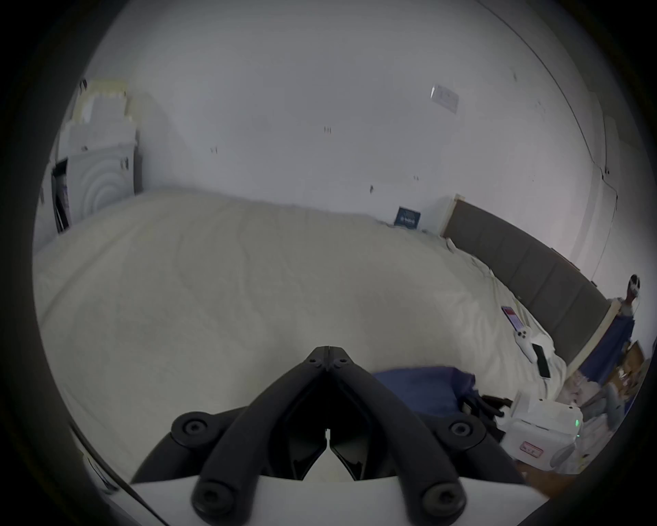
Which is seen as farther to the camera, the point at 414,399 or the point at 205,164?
the point at 205,164

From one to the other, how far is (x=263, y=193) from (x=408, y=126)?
3.156 feet

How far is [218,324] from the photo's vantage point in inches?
11.04

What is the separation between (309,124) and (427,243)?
913 mm

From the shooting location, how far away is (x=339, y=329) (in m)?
0.35

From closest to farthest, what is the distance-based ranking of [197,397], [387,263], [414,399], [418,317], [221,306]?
1. [197,397]
2. [414,399]
3. [221,306]
4. [418,317]
5. [387,263]

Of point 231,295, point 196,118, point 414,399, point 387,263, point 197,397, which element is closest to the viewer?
point 197,397

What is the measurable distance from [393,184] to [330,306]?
99.0 centimetres

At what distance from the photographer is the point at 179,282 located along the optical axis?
32.4cm

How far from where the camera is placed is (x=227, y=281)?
0.37 m

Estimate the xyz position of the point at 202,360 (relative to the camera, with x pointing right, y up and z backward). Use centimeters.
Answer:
(-18.3, -14.0, -21.9)

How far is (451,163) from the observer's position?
3.367ft

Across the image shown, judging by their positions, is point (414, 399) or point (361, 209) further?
point (361, 209)

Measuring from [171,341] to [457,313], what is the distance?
65.7 centimetres

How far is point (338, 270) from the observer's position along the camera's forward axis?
0.52 m

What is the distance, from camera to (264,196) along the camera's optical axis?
1.06 metres

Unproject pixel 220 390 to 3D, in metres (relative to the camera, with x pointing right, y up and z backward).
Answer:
(-0.143, -0.167, -0.192)

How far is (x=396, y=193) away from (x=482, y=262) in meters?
0.66

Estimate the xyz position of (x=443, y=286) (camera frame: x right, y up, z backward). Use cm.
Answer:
(37.8, -7.5, -56.9)

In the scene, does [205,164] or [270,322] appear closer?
[270,322]

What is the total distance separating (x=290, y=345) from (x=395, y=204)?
1.12 meters

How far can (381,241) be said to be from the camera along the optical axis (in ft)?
2.59

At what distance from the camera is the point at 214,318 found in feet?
0.94
